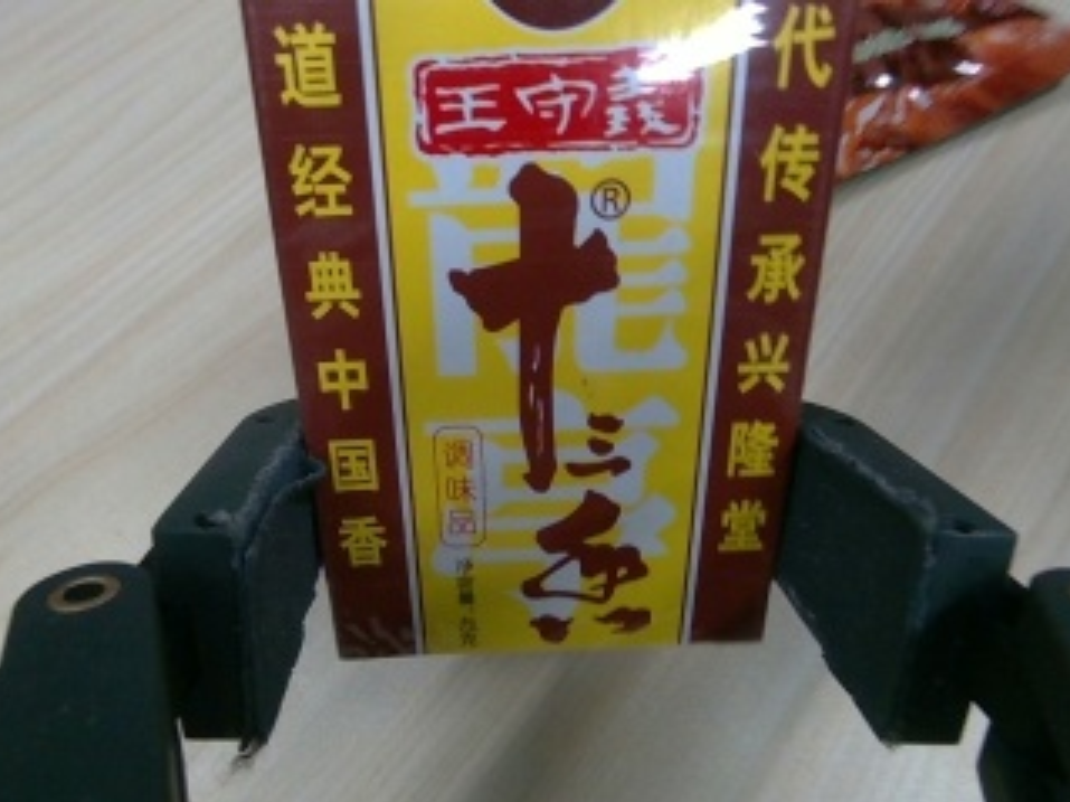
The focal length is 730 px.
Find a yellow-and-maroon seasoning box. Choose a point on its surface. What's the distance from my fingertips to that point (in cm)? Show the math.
Where the fingertips would meet: at (542, 451), depth ≈ 11.4 cm
Yellow-and-maroon seasoning box: at (551, 162), depth ≈ 7.1 cm
Forward = object depth − fingertip depth = 7.1 − 11.4 = -4.3 cm
Right of the fingertips ≈ -0.3 cm
Down from the fingertips ≈ -3.1 cm
Straight-line distance = √(forward² + right² + down²) = √((-4.3)² + (-0.3)² + (-3.1)²) = 5.3 cm
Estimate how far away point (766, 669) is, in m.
0.14
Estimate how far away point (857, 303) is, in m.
0.18
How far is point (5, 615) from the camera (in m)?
0.16
